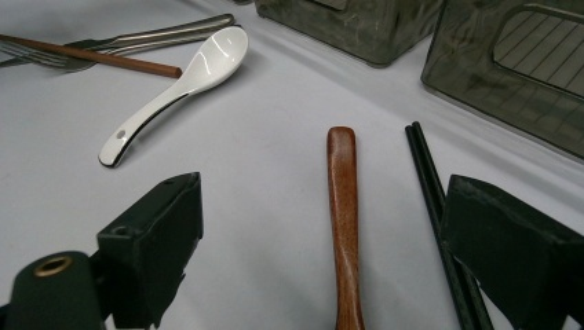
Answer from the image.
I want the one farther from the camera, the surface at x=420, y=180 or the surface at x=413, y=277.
surface at x=420, y=180

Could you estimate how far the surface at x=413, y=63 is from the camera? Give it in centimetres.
21.2

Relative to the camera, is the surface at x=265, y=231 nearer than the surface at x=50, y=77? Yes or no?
Yes.

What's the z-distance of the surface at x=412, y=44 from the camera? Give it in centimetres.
22.2

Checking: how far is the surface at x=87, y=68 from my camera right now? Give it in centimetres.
25.5

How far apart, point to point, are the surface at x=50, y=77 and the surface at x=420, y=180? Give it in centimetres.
30.1

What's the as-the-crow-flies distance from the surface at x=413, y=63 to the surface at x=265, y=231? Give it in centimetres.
16.0

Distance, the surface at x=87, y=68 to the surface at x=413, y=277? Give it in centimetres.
29.3

